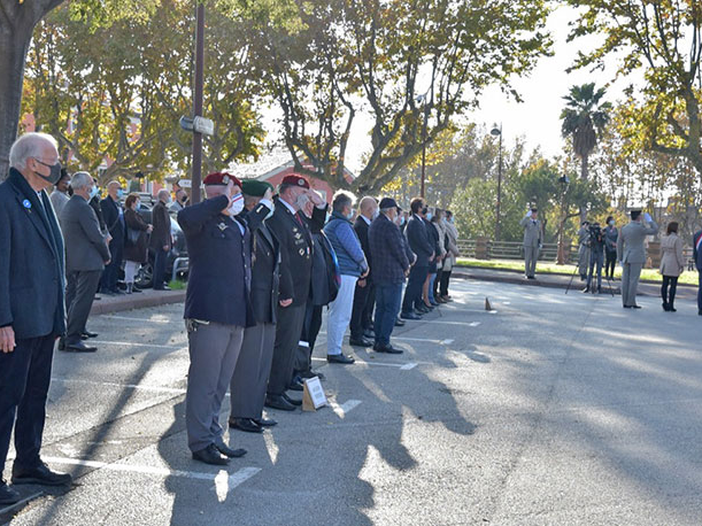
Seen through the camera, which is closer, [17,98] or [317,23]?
[17,98]

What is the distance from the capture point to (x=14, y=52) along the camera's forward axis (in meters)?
12.2

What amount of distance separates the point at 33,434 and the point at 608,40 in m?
25.4

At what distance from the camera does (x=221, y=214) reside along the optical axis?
5.65 metres

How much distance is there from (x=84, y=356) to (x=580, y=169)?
57.4m

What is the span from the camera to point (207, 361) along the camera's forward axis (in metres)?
5.65

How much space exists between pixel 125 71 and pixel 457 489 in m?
29.9

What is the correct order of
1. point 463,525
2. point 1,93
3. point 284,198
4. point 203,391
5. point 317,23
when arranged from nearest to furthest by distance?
point 463,525, point 203,391, point 284,198, point 1,93, point 317,23

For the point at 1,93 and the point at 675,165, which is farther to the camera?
the point at 675,165

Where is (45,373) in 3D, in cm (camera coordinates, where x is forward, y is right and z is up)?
(499, -171, -62)

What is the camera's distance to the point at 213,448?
562cm

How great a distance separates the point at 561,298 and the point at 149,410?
49.0ft

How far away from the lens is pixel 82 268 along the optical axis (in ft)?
31.6

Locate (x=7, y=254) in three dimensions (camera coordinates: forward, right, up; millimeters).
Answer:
(4530, -1744, 44)

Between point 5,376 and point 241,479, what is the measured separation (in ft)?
4.86

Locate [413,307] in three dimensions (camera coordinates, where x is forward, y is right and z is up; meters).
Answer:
(15.49, 1.06, -0.76)

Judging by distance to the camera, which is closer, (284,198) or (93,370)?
(284,198)

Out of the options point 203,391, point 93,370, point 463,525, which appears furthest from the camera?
point 93,370

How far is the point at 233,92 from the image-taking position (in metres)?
32.0

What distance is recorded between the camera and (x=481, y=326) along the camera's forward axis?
14035 mm

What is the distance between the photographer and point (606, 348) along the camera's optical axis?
461 inches

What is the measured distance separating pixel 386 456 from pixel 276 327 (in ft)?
5.88

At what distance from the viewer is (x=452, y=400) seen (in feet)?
26.2
